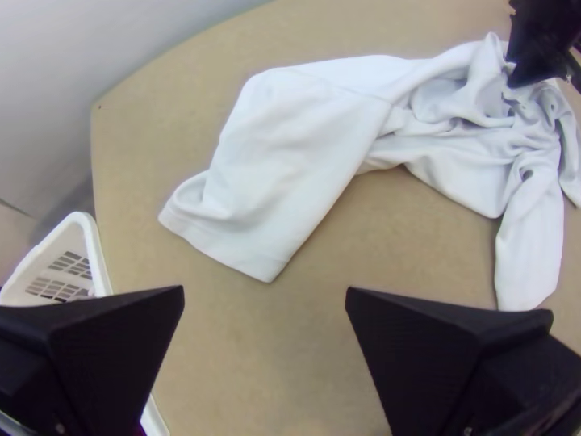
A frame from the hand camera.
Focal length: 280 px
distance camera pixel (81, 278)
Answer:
Around 42.6 cm.
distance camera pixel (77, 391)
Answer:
Around 3.8 cm.
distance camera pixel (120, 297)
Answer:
Around 6.8 cm.
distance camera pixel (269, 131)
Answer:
Around 24.8 cm.
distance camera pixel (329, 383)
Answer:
Around 21.7 cm.
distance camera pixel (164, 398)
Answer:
Around 23.0 cm.
